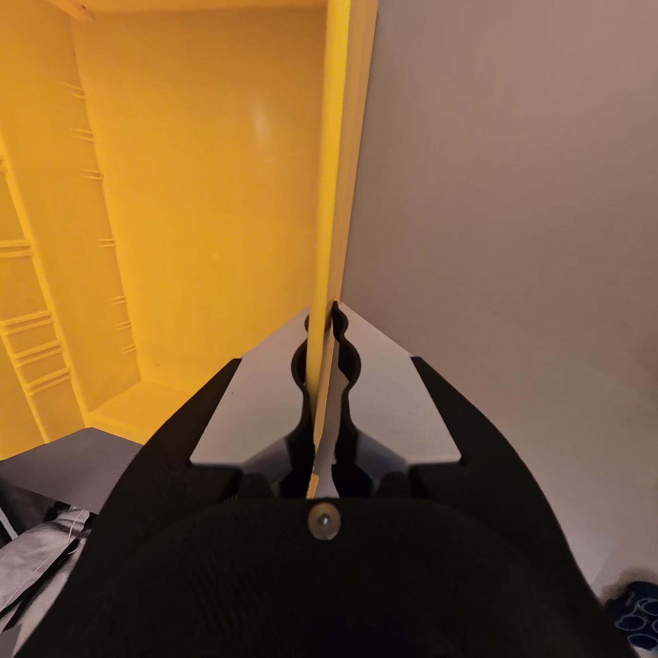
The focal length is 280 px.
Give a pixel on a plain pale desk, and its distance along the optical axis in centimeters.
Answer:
(516,213), 14.5 centimeters

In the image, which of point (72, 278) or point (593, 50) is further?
point (72, 278)

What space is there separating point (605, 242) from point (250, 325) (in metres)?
0.216

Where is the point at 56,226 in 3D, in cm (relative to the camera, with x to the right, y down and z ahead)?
(-17.5, -6.6, 17.8)

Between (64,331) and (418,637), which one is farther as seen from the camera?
(64,331)

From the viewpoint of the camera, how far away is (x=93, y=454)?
0.351 metres

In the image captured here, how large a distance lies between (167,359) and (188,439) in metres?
0.205

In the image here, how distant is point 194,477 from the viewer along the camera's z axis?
0.200 ft

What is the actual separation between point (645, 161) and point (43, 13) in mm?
316

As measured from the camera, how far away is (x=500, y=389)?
18.1 centimetres

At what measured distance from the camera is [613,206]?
134mm

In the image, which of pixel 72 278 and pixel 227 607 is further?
pixel 72 278

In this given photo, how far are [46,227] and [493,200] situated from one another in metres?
0.265

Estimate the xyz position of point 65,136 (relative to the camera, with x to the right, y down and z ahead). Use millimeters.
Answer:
(-164, -120, 173)

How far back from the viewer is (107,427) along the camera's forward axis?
0.219 m

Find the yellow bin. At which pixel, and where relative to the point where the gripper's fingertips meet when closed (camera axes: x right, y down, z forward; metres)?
(195, 195), offset (-0.087, -0.075, 0.030)

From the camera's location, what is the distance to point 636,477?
0.582ft

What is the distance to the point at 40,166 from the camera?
16.5 cm

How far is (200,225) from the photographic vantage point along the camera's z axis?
7.46 inches
